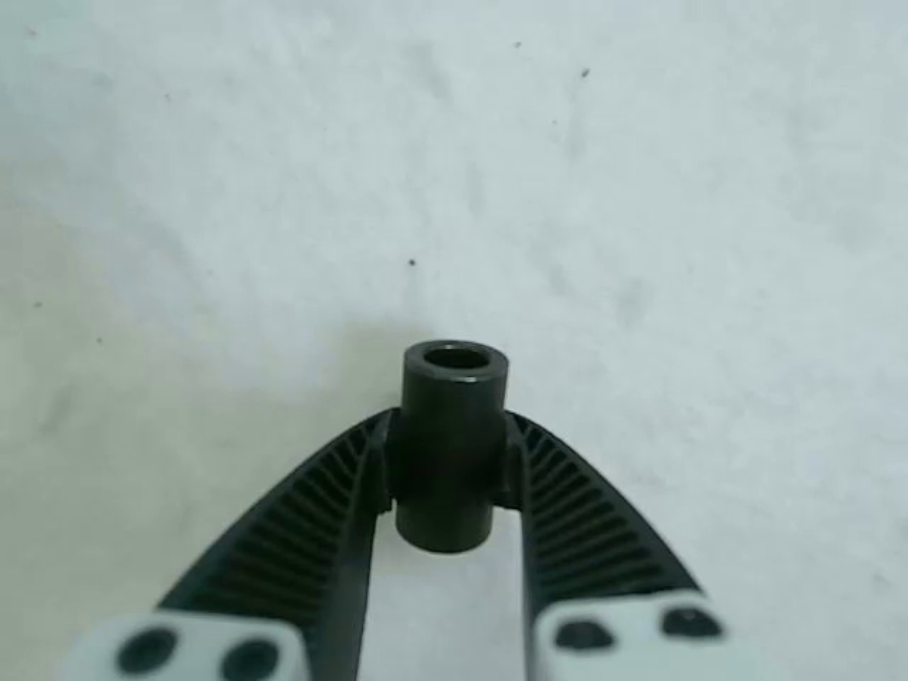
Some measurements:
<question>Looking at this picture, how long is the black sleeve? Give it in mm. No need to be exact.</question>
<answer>Around 40 millimetres</answer>
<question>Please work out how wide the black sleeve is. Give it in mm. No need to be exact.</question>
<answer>Around 20 millimetres</answer>
